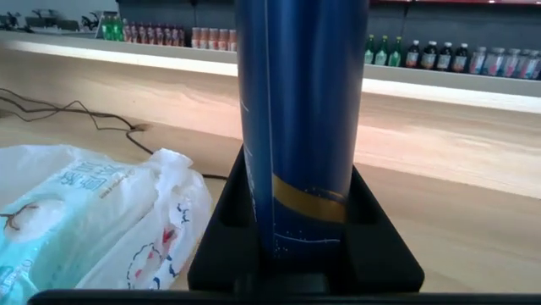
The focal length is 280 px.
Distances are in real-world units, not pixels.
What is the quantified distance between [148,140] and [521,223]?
1.993 ft

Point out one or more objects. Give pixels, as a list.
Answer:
- tube [303,110]

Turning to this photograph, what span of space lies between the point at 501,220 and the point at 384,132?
19.3 centimetres

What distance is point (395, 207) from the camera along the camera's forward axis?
37.7 centimetres

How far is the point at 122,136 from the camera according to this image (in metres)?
0.55

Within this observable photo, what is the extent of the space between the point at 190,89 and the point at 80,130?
24.9cm

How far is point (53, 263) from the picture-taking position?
0.20 m

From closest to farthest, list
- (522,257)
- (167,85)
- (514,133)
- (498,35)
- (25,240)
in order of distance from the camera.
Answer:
(25,240)
(522,257)
(514,133)
(167,85)
(498,35)

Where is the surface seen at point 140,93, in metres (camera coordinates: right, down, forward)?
(-0.285, -0.128, 0.607)

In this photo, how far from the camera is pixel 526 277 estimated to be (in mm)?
279

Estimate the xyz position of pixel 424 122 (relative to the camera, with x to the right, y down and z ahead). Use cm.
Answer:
(24.1, -4.5, 42.7)

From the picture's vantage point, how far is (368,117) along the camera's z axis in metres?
0.45

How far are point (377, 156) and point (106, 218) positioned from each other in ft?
1.34

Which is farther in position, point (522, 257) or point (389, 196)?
point (389, 196)

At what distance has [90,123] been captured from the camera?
2.004 feet

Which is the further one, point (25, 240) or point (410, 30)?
point (410, 30)

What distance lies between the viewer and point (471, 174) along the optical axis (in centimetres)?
43.4

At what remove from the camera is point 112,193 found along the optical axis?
26.6cm
